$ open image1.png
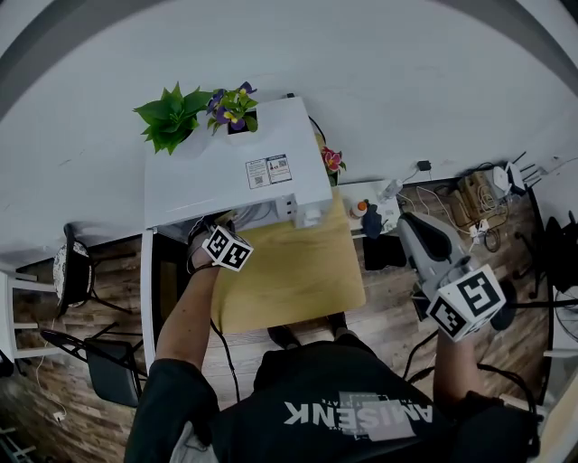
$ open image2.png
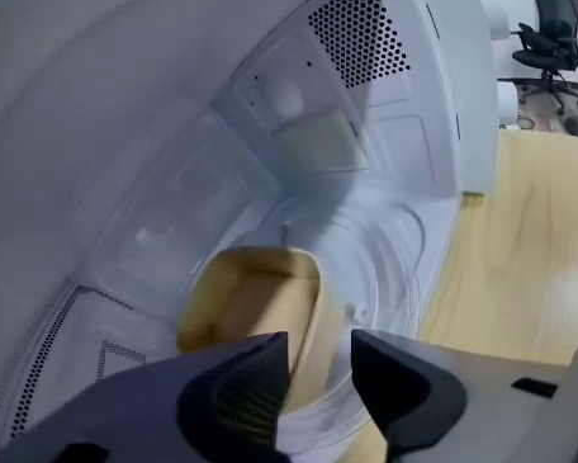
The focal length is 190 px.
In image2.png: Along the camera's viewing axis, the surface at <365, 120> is 13.4 centimeters out.
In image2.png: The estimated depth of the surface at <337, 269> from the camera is 17.4 centimeters.
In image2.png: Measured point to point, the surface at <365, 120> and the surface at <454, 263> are 15.3 centimeters apart.
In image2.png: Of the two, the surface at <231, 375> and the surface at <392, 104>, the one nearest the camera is the surface at <231, 375>.
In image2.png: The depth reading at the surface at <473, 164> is 12.5 centimeters.
